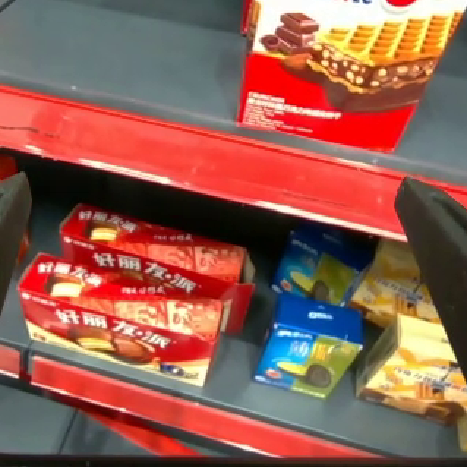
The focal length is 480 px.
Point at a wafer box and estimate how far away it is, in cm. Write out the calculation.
Position in the image: (182, 261)
Edge pixels: (70, 213), (251, 297)
Size in pixels = sqrt((251 - 70)^2 + (297 - 213)^2) = 200 px
True size: about 25.9 cm
Distance = focal length * true size / size in pixels = 480 * 25.9 / 200 = 62.2 cm
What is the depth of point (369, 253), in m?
0.62
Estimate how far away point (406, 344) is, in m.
0.56
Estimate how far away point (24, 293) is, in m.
0.55
